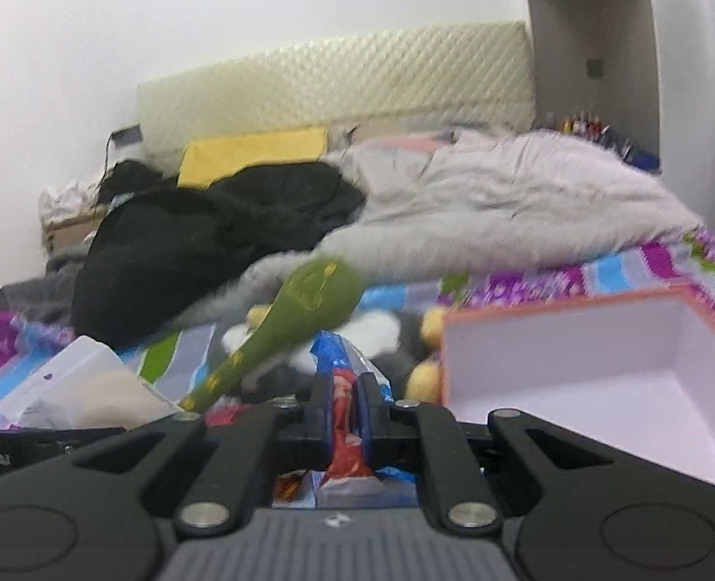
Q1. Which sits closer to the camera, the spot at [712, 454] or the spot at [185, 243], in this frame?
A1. the spot at [712, 454]

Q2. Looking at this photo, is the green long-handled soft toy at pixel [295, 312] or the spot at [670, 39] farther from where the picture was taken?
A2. the spot at [670, 39]

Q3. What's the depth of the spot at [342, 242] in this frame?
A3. 30.2 inches

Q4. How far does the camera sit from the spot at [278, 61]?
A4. 69.7 inches

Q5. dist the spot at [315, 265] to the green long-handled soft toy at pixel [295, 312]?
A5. 2.6 inches

